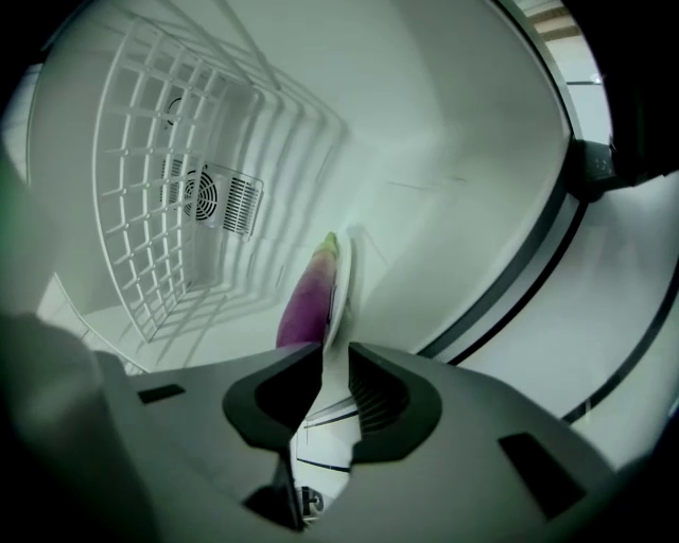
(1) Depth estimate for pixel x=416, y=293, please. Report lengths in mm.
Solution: Looking through the camera, pixel x=416, y=293 is about 94mm away.
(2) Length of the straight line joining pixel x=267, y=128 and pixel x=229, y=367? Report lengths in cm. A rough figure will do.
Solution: Going straight from pixel x=267, y=128 to pixel x=229, y=367 covers 27cm.
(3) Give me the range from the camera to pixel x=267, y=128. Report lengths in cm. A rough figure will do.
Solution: In this image, the depth of pixel x=267, y=128 is roughly 17cm.
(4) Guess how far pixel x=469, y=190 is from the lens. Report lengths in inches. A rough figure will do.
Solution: From where the picture was taken, pixel x=469, y=190 is about 3in away.
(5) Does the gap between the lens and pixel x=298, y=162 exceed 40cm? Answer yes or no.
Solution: no
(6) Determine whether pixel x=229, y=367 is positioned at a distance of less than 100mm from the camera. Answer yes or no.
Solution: yes
